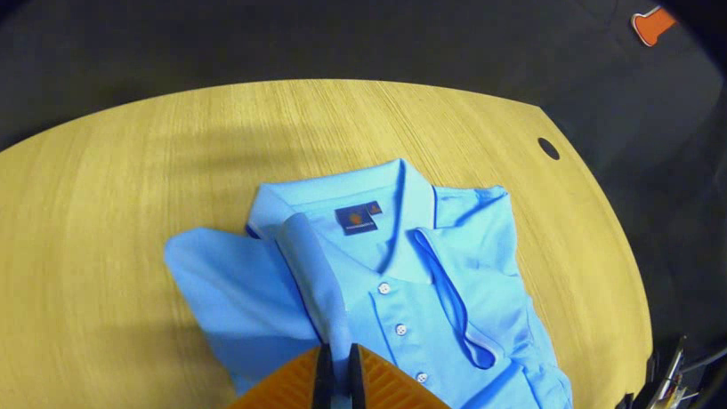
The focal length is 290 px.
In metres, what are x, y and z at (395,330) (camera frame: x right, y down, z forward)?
(0.025, 0.102, 0.186)

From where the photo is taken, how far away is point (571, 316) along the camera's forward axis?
0.788ft

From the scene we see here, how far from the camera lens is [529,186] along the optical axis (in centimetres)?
33.9

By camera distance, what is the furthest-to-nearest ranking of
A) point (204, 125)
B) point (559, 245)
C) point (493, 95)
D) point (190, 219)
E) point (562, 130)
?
point (562, 130)
point (493, 95)
point (559, 245)
point (204, 125)
point (190, 219)

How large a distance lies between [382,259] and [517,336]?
148 mm

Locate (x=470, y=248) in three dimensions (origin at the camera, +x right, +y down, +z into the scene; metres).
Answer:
(0.096, 0.042, 0.238)

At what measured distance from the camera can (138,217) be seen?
18.4cm

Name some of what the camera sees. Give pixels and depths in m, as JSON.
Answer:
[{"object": "wooden table", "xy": [109, 199], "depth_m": 0.183}, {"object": "light blue polo shirt", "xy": [394, 297], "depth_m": 0.201}]

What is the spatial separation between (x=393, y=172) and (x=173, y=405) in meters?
0.289

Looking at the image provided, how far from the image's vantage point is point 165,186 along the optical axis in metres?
0.207

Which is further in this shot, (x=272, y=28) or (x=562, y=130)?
(x=562, y=130)

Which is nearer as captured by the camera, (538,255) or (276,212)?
(276,212)

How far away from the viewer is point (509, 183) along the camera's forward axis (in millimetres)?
327

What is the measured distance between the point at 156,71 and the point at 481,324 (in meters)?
0.419

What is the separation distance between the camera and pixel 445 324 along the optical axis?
20.0 centimetres

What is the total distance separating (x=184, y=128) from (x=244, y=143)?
75 millimetres

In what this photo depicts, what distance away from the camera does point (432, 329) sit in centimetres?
19.5

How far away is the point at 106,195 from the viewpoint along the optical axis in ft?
0.602
